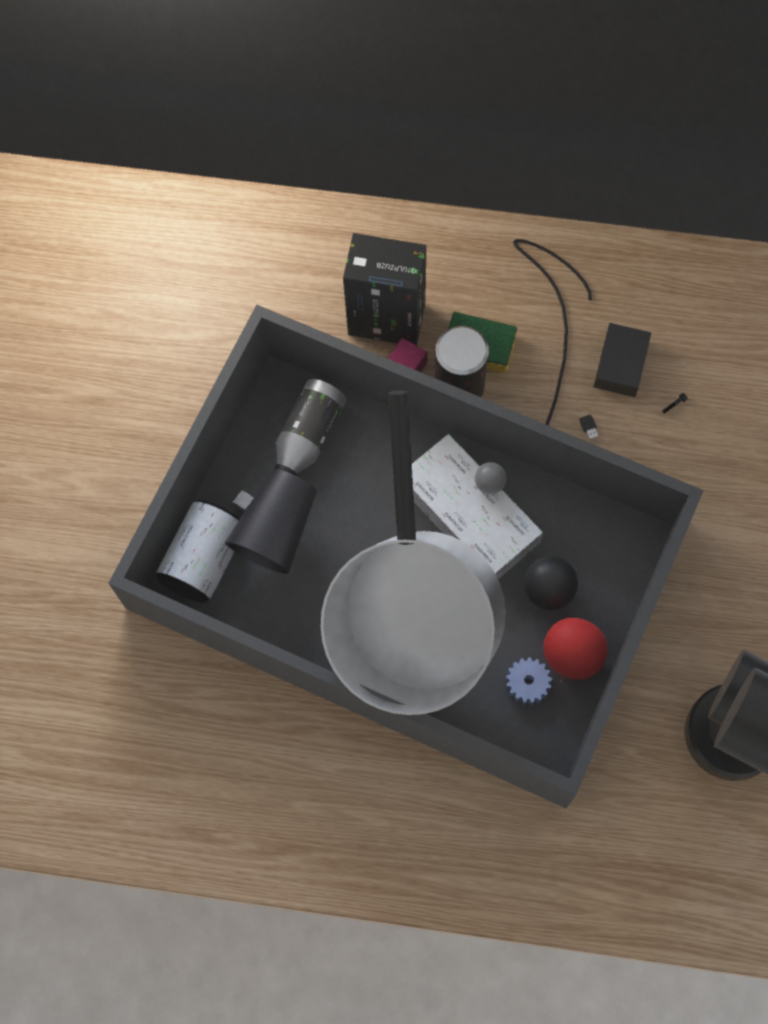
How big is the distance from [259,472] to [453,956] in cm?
112.7

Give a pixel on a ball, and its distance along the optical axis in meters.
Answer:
[490, 478], 1.909 meters

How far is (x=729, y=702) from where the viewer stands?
1.680 metres

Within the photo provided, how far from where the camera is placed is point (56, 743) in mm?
1903

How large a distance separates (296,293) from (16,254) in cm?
38.8

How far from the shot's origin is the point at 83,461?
2018 mm

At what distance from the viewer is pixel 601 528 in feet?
6.481

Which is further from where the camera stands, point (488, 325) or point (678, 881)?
point (488, 325)

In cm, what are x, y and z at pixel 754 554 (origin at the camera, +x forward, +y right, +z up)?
(196.5, 46.9, -5.4)

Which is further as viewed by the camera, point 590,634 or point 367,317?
point 367,317

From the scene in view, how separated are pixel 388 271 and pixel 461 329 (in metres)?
0.117

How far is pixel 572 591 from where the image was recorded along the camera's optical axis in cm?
189.8

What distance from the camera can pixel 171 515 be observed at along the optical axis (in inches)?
75.90

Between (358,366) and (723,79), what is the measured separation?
0.603 metres

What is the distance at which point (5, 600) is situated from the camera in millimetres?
1961

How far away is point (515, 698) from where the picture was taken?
74.54 inches

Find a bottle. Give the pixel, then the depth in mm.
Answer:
[308,426], 1965 mm

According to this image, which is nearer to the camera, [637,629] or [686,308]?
[637,629]

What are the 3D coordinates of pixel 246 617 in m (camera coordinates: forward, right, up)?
(1.946, -0.172, -0.132)
